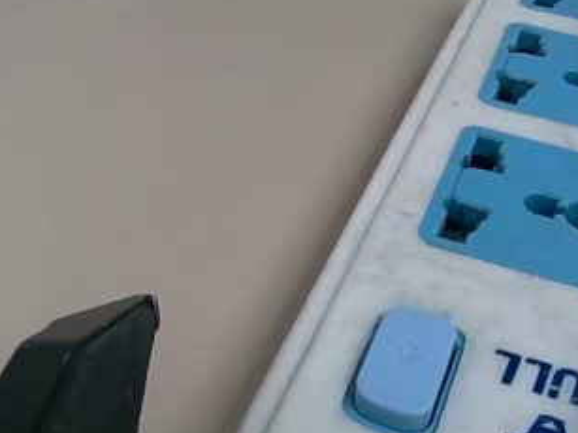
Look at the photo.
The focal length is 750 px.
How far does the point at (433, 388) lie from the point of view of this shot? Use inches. I'd say 3.7 inches.
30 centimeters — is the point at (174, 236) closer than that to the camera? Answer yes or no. Yes
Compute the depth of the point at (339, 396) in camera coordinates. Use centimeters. The camera is 9.6 centimeters from the point at (339, 396).
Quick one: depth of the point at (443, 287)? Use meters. Estimated at 0.109 meters.
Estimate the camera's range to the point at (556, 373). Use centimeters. Close to 9.8 centimeters.
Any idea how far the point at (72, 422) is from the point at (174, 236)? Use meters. I'd say 0.088 meters.
